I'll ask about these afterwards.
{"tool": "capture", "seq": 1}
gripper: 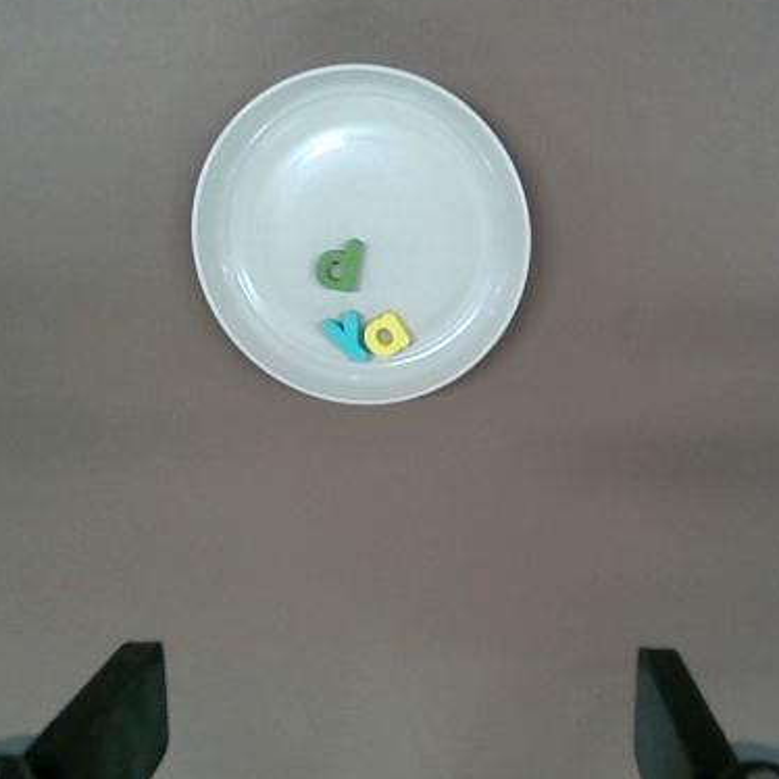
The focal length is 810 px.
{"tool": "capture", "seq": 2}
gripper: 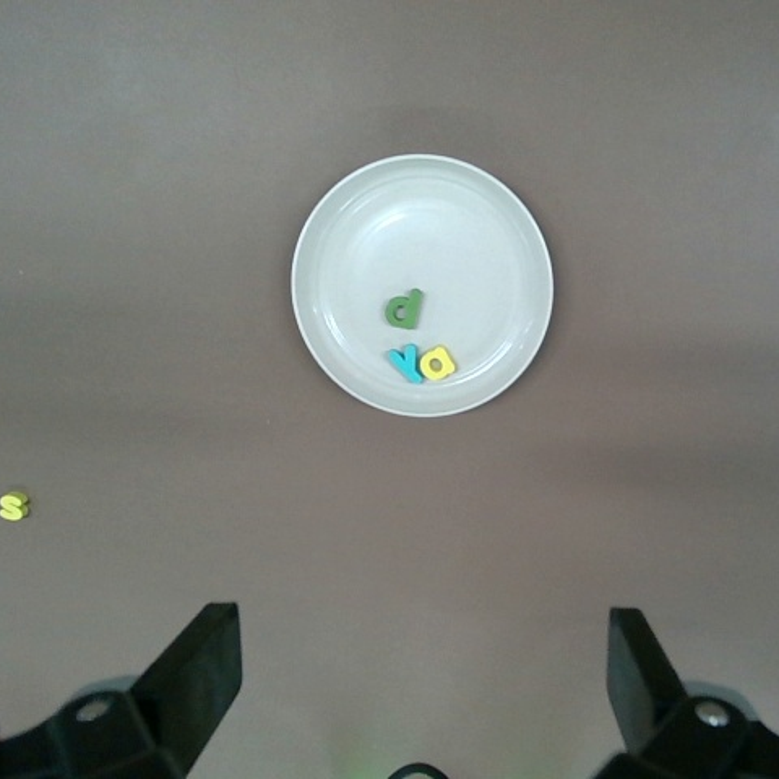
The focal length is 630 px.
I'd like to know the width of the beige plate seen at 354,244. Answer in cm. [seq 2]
19.8 cm
